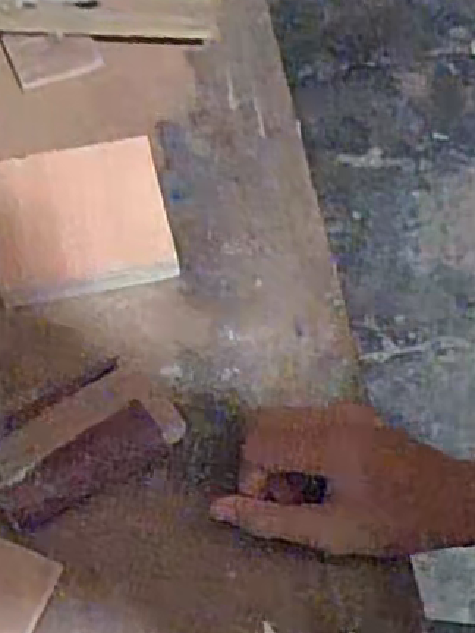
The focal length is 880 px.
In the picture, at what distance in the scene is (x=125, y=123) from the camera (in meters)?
0.69

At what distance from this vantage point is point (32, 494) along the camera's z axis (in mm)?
494

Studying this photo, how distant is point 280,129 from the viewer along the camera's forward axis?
68.4 centimetres

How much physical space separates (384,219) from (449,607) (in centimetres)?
139.5

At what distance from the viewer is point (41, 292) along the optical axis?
0.58m

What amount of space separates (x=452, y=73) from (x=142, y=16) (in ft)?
5.12

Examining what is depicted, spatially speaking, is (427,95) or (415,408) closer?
(415,408)

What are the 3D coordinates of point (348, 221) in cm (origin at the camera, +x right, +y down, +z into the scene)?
(22.0, -18.5, 179.5)

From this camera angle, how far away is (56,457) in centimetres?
50.1

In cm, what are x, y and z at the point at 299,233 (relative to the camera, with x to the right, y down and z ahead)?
(4.3, -5.6, 61.8)

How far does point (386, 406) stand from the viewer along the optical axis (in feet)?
5.12

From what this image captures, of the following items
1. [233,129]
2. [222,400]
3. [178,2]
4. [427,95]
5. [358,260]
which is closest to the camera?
[222,400]

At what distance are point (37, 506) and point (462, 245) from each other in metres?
1.40

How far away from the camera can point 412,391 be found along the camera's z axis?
1.57m

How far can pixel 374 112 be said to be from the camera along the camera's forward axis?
2.00m

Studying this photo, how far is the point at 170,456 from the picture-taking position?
495mm

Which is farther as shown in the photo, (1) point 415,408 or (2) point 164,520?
(1) point 415,408

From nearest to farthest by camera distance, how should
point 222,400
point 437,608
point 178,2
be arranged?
point 437,608 → point 222,400 → point 178,2

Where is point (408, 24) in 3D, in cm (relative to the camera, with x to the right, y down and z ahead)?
(41.7, -70.8, 226.1)

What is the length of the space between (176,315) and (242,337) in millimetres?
46

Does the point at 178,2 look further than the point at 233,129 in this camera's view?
Yes

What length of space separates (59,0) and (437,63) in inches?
61.94

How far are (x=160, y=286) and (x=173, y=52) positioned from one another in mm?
227
